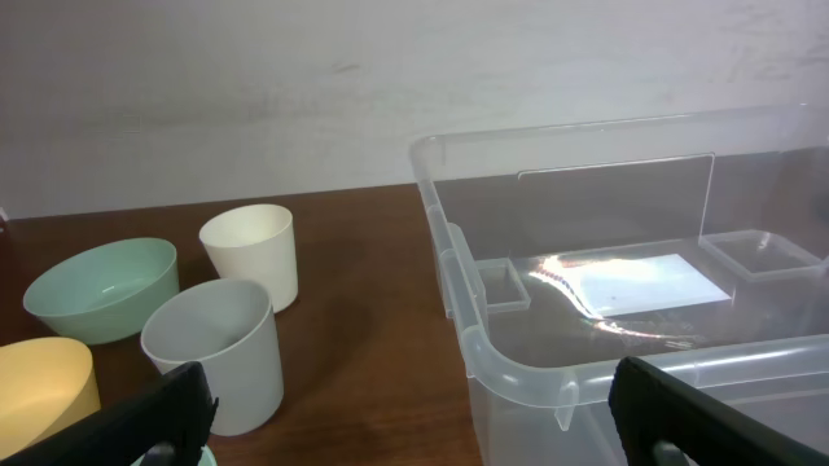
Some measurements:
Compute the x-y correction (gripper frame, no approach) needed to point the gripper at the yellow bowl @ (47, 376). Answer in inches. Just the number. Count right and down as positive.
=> (-10.5, 6.0)
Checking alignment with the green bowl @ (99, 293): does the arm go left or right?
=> left
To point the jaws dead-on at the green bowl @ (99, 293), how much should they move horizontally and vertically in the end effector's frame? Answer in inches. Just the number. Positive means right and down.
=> (-12.4, 6.4)
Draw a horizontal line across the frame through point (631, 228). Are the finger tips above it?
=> no
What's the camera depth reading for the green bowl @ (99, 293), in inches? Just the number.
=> 16.2
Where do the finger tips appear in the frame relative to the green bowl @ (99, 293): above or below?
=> below
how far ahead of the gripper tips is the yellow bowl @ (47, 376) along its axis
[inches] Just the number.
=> 6.1
